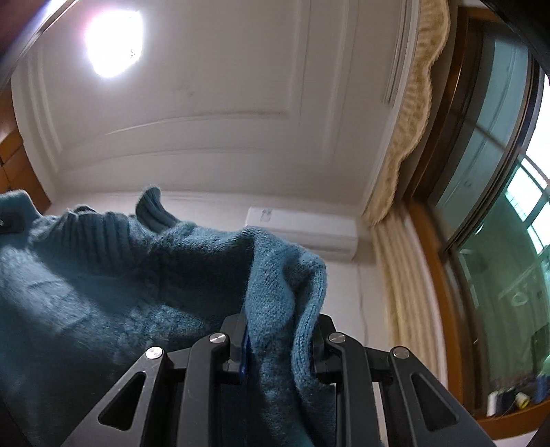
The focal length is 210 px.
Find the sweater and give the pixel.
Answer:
[102, 275]

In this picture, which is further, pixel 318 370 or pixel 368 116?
pixel 368 116

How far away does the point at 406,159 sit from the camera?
118.9 centimetres

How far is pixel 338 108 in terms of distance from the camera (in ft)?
3.899

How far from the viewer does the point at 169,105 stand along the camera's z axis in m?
1.249

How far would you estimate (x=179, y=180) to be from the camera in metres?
1.855

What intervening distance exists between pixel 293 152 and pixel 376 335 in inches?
56.73

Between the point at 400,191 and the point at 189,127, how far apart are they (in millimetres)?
1697

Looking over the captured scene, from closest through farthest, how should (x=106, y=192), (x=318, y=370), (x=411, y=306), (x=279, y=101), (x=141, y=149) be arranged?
(x=318, y=370), (x=411, y=306), (x=279, y=101), (x=141, y=149), (x=106, y=192)

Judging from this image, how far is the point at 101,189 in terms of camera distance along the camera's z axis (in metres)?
2.023

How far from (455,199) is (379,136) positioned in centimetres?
71.0

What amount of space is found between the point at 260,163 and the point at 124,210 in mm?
1528

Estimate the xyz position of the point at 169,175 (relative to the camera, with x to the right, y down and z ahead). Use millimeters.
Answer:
(-1077, -629, 1813)

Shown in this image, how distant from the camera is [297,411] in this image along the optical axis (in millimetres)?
68

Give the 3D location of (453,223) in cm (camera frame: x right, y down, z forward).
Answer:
(112.9, -10.5, 103.1)

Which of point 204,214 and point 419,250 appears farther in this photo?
point 204,214

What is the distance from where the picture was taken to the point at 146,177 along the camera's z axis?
6.041ft

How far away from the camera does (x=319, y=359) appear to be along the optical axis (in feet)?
0.234
